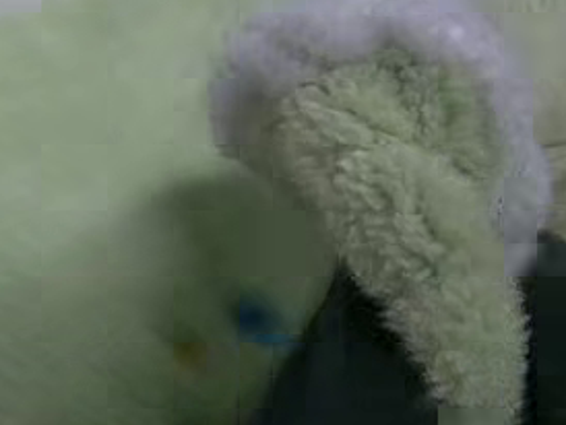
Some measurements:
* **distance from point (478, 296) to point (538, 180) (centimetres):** 1.6
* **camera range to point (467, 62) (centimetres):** 7.0
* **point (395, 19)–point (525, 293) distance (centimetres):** 2.7
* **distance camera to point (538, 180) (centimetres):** 7.3
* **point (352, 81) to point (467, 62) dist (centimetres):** 1.0
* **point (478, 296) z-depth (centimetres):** 6.4
